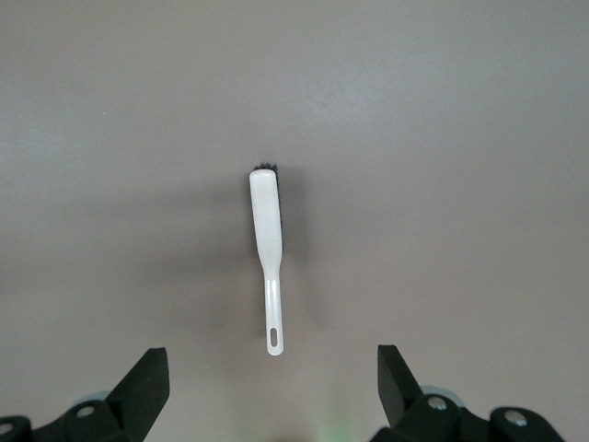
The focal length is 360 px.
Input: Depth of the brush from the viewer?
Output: Approximately 0.535 m.
